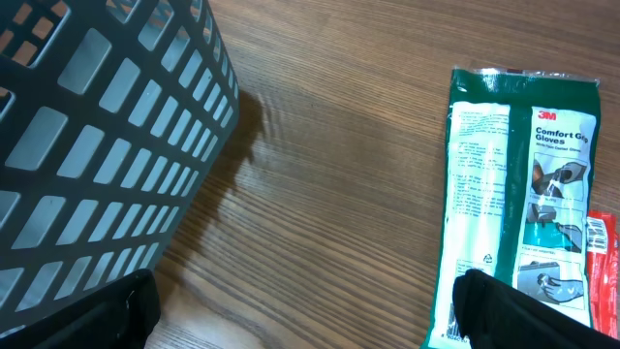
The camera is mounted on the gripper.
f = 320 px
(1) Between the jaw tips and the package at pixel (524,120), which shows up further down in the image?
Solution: The jaw tips.
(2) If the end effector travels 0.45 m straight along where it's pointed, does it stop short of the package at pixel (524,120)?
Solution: Nope.
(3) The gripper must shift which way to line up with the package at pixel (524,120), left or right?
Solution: right
